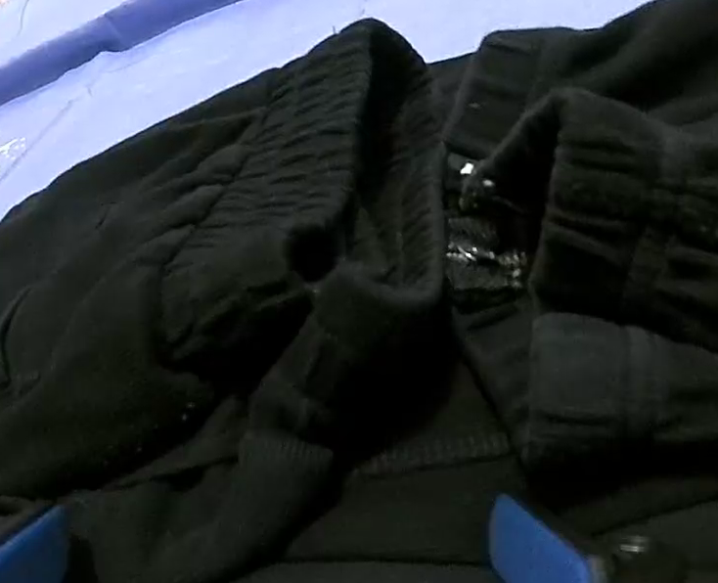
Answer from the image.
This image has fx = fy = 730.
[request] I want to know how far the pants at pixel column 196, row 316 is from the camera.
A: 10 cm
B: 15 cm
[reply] B
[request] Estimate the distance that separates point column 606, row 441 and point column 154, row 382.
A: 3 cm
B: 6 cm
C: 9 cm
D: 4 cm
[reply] C
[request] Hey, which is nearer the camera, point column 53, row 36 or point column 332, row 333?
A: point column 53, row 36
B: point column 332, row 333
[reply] B
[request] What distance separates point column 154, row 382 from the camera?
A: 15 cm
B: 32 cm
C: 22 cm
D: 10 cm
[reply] A
